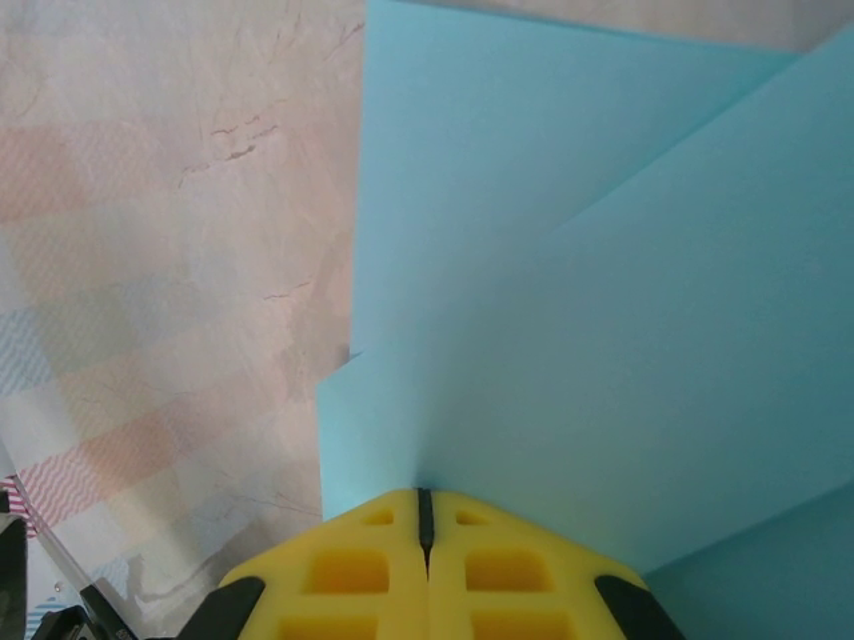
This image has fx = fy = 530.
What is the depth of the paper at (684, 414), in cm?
5.8
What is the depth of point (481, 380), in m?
0.077
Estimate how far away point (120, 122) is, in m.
0.120
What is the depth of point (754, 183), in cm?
4.7
